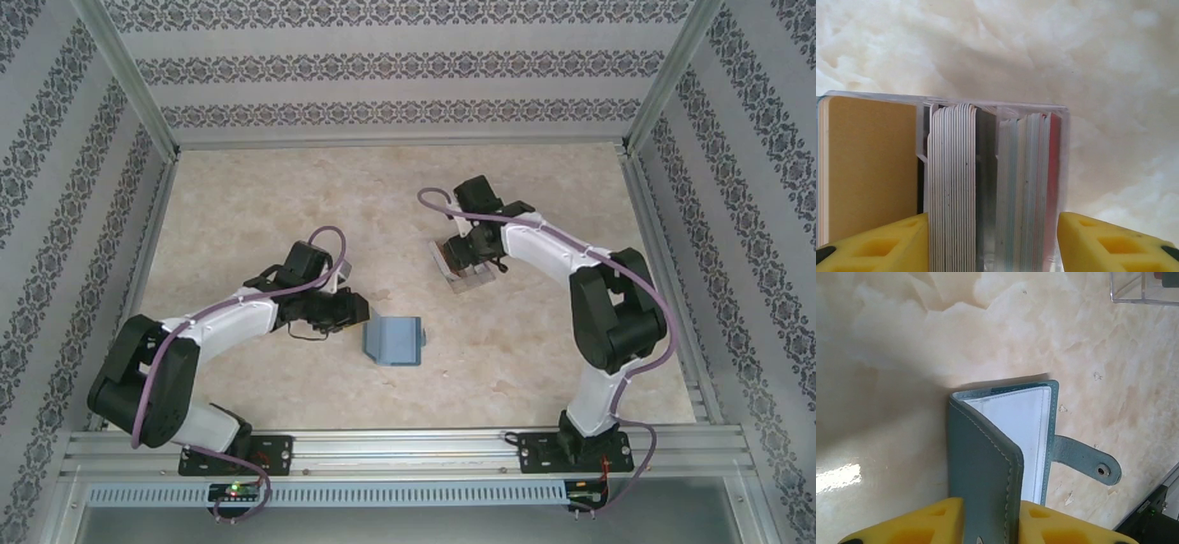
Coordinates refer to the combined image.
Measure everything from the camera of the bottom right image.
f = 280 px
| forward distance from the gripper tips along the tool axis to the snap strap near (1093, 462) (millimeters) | 82 |
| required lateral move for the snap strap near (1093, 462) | right |
